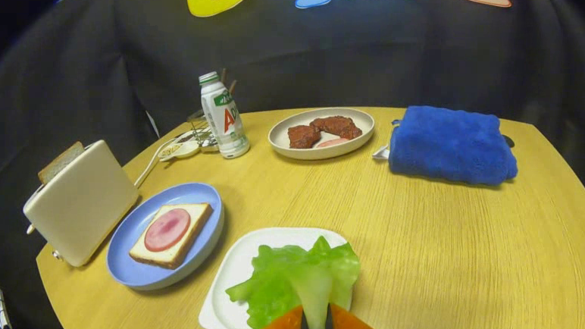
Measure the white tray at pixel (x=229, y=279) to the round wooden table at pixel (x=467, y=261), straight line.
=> 0.255 meters
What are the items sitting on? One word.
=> Table
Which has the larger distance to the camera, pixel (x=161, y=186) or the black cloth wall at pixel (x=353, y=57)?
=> the black cloth wall at pixel (x=353, y=57)
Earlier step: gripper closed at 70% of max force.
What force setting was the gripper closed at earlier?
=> 70% of max force
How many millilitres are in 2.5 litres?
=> 2.5 litres is 2500 millilitres.
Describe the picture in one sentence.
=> A gripper holds a piece of lettuce over a white plate on a wooden table, with a toaster, a blue plate of bread and a pink round slice, a white bottle, a plate of brown meat-like pieces and a rolled blue towel around it.
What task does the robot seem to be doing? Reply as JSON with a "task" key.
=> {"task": "making a sandwich"}
